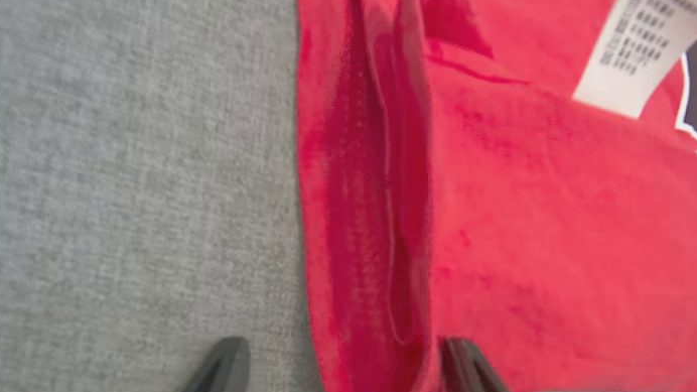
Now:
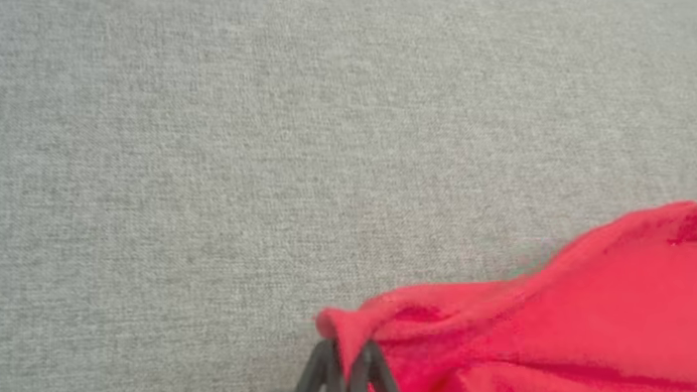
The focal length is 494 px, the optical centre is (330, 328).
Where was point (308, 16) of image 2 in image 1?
out of view
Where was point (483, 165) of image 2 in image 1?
out of view
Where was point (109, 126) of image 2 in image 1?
out of view
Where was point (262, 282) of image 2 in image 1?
out of view
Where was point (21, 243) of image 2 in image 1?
out of view
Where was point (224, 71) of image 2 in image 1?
out of view
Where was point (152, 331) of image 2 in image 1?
out of view
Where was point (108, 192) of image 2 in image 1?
out of view
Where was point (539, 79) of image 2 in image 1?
out of view
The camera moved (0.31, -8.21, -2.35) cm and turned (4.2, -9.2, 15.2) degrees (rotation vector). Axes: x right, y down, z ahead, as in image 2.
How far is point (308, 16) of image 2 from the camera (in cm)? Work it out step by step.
Match in image 1: out of view, so can't triangulate
Depth by eye: about 18.4 cm
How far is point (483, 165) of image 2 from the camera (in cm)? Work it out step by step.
Match in image 1: out of view, so can't triangulate
Depth by eye: about 18.1 cm
